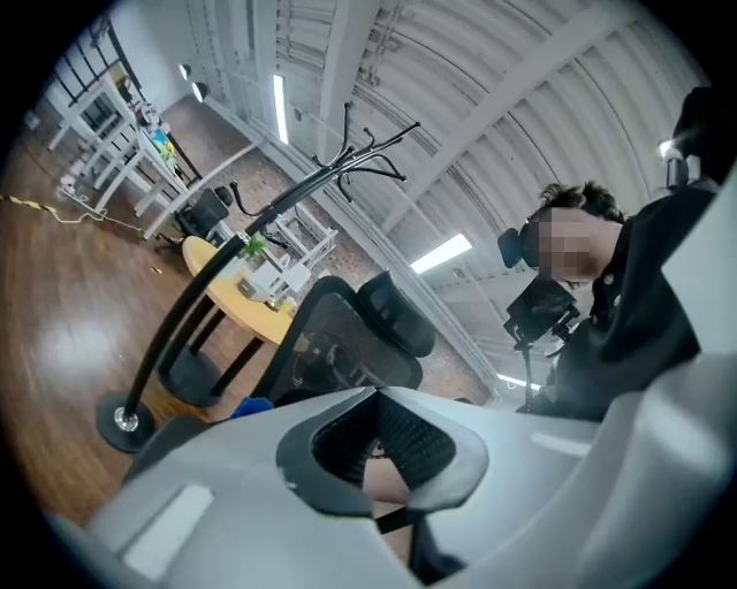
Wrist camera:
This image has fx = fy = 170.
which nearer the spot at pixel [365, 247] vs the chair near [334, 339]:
The chair near [334, 339]
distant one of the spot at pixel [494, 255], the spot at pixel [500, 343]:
The spot at pixel [500, 343]
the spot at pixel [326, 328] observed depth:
44 cm
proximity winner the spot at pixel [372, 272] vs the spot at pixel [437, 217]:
The spot at pixel [437, 217]
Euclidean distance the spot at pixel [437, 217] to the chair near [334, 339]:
243 cm
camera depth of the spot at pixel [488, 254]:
207 cm
